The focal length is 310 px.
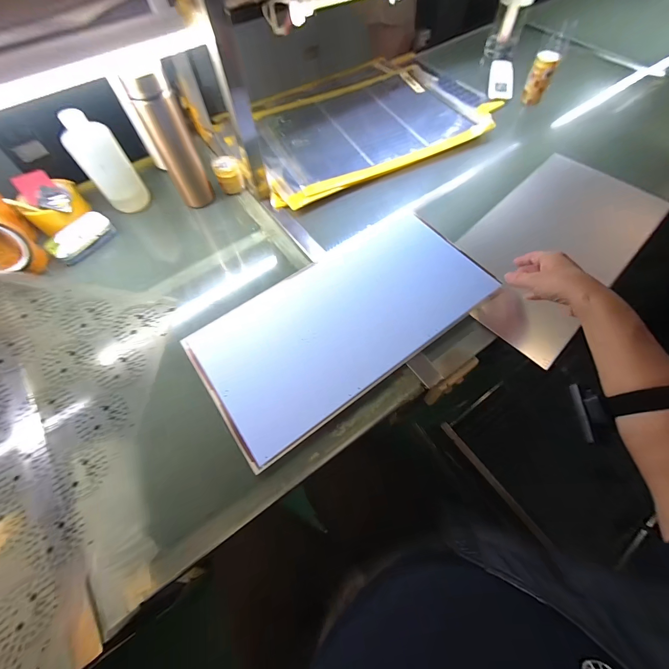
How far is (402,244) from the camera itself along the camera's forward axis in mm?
573

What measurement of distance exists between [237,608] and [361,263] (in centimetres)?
60.4

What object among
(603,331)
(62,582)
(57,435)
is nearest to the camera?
(62,582)

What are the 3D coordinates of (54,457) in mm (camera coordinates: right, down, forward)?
(-272, 120, 300)

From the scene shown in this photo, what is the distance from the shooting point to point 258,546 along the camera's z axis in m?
0.522

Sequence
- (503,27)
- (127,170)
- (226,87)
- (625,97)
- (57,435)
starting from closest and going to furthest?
1. (57,435)
2. (226,87)
3. (127,170)
4. (503,27)
5. (625,97)

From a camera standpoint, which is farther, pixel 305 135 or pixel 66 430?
pixel 305 135

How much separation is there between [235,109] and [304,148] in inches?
9.86

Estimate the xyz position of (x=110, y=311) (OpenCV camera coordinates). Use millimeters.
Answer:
(-259, -26, 358)

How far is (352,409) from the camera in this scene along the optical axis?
0.441 meters

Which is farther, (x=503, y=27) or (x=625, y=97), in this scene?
(x=625, y=97)

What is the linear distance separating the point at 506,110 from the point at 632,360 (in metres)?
0.789

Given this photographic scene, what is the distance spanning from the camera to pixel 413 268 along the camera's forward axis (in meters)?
0.552

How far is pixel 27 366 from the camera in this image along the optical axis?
1.056 ft

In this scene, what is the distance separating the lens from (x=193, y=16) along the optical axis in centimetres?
41.8

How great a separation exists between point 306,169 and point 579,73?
1.124 m

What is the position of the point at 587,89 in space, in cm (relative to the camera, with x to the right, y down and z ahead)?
(88.7, -85.8, 108.3)

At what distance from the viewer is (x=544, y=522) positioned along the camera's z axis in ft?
2.071

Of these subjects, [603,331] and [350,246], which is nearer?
[603,331]

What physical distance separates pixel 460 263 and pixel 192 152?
1.717 ft

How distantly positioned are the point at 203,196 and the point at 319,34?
1772 mm

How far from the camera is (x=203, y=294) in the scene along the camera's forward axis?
1.778 ft

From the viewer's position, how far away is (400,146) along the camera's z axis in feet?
2.358
